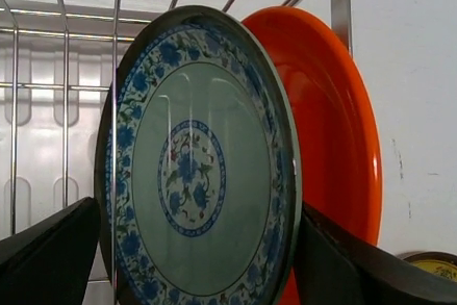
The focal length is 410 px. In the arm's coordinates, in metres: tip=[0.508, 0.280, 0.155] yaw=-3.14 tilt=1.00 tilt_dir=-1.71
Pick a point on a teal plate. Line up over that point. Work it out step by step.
Teal plate: pixel (205, 202)
Where the gripper would land: (174, 208)
Error right in the picture ~ 0.011 m
Error up in the picture ~ 0.003 m
Picture right, in the arm's axes = (cos(yaw), sin(yaw)) = (cos(-3.14), sin(-3.14)) = (-1.000, -0.002)
Picture up, in the arm's axes = (-sin(yaw), cos(yaw)) = (0.002, -1.000)
Move = error right * picture right + error up * picture up = 0.011 * (-1.000, -0.002) + 0.003 * (0.002, -1.000) = (-0.011, -0.003) m
Goal = tip + move = (0.508, 0.280) + (-0.011, -0.003) = (0.497, 0.277) m
Distance to move = sqrt((-0.011)**2 + (-0.003)**2) = 0.011 m
Lined up to begin with (within 0.02 m)? 0.011 < 0.02, so yes
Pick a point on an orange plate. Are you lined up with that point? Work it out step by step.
Orange plate: pixel (332, 111)
Where the gripper would land: (174, 208)
Error right in the picture ~ 0.041 m
Error up in the picture ~ 0.033 m
Picture right, in the arm's axes = (cos(yaw), sin(yaw)) = (cos(-3.14), sin(-3.14)) = (-1.000, -0.002)
Picture up, in the arm's axes = (-sin(yaw), cos(yaw)) = (0.002, -1.000)
Move = error right * picture right + error up * picture up = 0.041 * (-1.000, -0.002) + 0.033 * (0.002, -1.000) = (-0.041, -0.033) m
Goal = tip + move = (0.508, 0.280) + (-0.041, -0.033) = (0.467, 0.247) m
Distance to move = sqrt((-0.041)**2 + (-0.033)**2) = 0.053 m
Lined up (within 0.02 m)? 0.053 >= 0.02, so no
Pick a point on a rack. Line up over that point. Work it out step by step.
Rack: pixel (25, 23)
Where the gripper would land: (174, 208)
Error right in the picture ~ -0.082 m
Error up in the picture ~ 0.106 m
Picture right, in the arm's axes = (cos(yaw), sin(yaw)) = (cos(-3.14), sin(-3.14)) = (-1.000, -0.002)
Picture up, in the arm's axes = (-sin(yaw), cos(yaw)) = (0.002, -1.000)
Move = error right * picture right + error up * picture up = -0.082 * (-1.000, -0.002) + 0.106 * (0.002, -1.000) = (0.082, -0.106) m
Goal = tip + move = (0.508, 0.280) + (0.082, -0.106) = (0.590, 0.174) m
Distance to move = sqrt(0.082**2 + (-0.106)**2) = 0.134 m
Lined up to begin with (within 0.02 m)? 0.134 >= 0.02, so no
